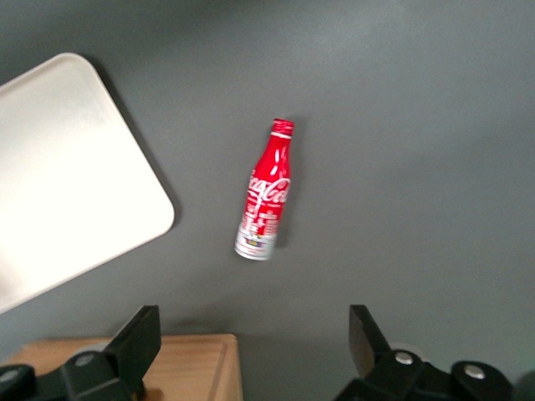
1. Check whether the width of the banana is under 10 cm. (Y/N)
I don't see the banana anywhere in the frame.
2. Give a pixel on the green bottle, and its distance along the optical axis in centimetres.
I can't see the green bottle here.
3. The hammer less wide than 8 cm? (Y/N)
I don't see any hammer in this image.
